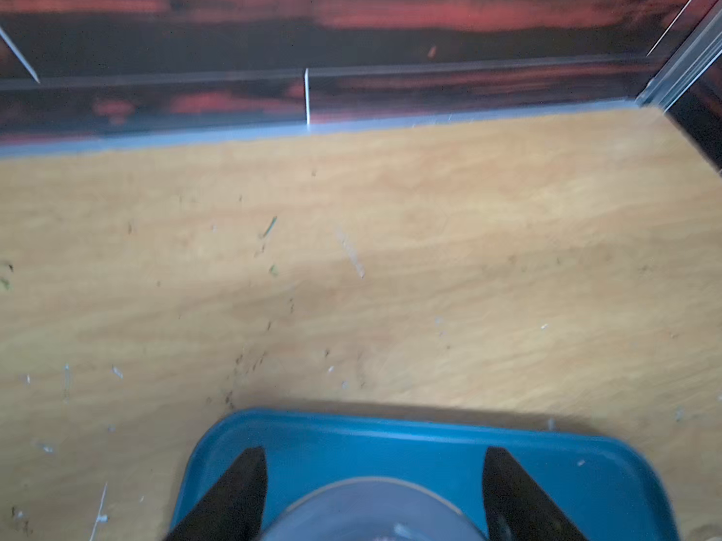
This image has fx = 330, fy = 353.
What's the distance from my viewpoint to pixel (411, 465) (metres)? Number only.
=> 0.208
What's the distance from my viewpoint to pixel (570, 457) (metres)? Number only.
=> 0.217
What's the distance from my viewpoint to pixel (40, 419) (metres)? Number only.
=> 0.205
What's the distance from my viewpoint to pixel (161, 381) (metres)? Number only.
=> 0.221
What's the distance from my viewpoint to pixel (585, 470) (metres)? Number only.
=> 0.214
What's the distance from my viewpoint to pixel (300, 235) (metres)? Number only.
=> 0.290
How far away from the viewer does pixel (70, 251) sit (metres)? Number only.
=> 0.264
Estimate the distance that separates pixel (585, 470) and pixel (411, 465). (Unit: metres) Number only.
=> 0.120
